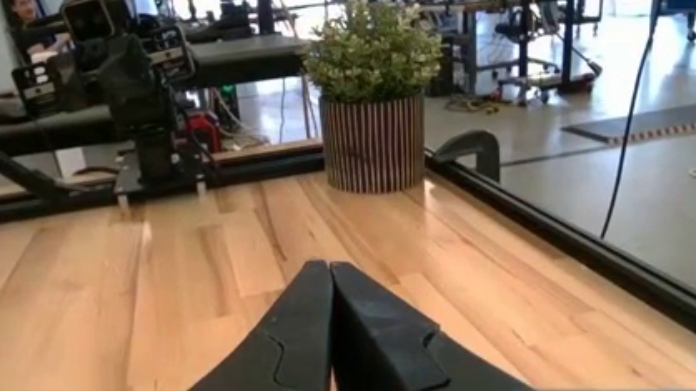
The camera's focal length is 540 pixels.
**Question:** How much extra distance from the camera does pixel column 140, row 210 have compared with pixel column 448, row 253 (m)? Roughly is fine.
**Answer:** 0.16

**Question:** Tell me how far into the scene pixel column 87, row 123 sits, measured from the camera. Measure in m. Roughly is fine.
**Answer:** 0.99

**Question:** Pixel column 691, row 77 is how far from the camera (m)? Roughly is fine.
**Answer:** 5.41

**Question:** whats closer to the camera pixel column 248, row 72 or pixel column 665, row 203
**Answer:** pixel column 248, row 72

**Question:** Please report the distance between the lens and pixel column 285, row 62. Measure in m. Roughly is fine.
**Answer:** 1.11

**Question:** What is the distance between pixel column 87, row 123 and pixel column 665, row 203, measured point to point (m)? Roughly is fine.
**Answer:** 2.78

